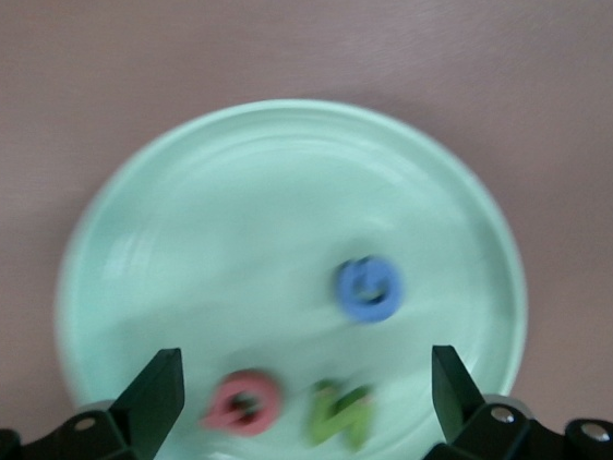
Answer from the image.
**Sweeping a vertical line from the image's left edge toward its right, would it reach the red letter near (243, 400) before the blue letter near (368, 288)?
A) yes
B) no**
A

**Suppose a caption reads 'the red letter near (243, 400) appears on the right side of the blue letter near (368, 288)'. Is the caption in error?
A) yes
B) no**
A

